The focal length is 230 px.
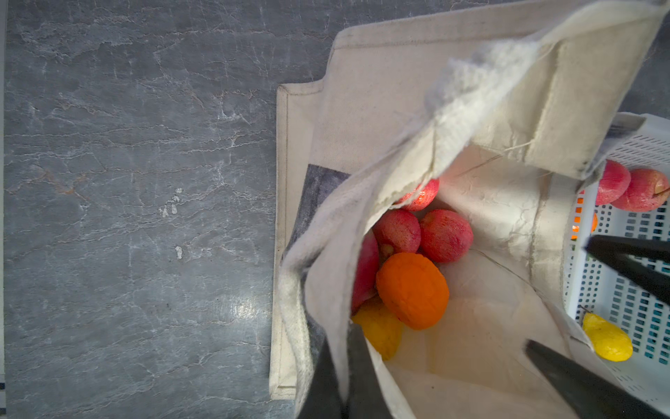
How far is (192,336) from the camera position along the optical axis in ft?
0.952

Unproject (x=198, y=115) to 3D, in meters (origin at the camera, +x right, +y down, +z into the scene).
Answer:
(-0.164, -0.100, 0.274)

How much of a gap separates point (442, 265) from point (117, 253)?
385 mm

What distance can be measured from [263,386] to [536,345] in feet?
1.032

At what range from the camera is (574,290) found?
263 mm

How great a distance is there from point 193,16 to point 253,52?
0.071 meters

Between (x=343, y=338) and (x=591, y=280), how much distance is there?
551 mm

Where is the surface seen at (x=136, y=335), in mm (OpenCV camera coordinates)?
(-240, 142, 278)

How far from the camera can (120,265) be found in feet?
0.885

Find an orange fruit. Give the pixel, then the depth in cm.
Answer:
(410,290), 22.0 cm

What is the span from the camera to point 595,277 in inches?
16.01

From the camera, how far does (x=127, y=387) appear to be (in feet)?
0.919

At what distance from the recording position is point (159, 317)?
28.1cm

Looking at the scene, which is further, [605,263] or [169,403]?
[169,403]

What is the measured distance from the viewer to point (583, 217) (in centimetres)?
25.9

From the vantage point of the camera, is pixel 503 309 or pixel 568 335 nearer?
pixel 568 335

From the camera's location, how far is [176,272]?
11.07 inches

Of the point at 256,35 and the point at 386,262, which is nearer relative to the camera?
the point at 386,262
